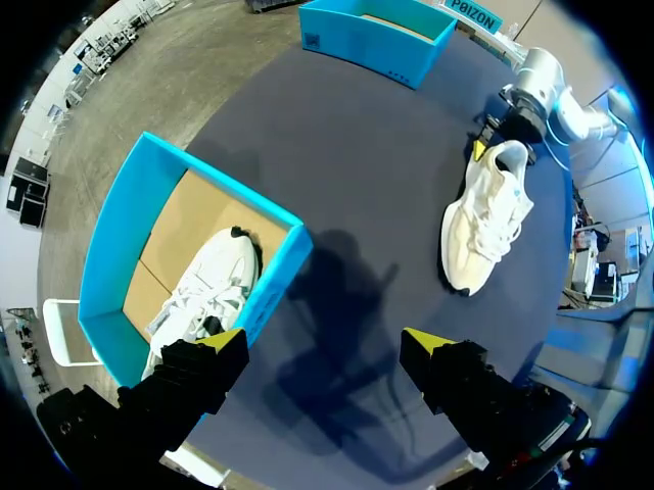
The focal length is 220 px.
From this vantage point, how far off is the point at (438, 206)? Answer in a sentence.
Seen from the camera, the point at (438, 206) lies at a depth of 330 mm.
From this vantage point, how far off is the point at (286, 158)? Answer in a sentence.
Seen from the camera, the point at (286, 158) lies at a depth of 339 mm.
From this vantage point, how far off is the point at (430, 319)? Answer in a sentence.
Seen from the camera, the point at (430, 319) lies at a depth of 315 mm.
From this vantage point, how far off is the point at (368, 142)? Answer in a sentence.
Seen from the camera, the point at (368, 142) lies at a depth of 341 mm.
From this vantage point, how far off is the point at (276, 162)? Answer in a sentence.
Seen from the camera, the point at (276, 162) lies at a depth of 338 mm.
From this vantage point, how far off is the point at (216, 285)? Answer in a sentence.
Seen from the camera, the point at (216, 285) lies at a depth of 243 mm.
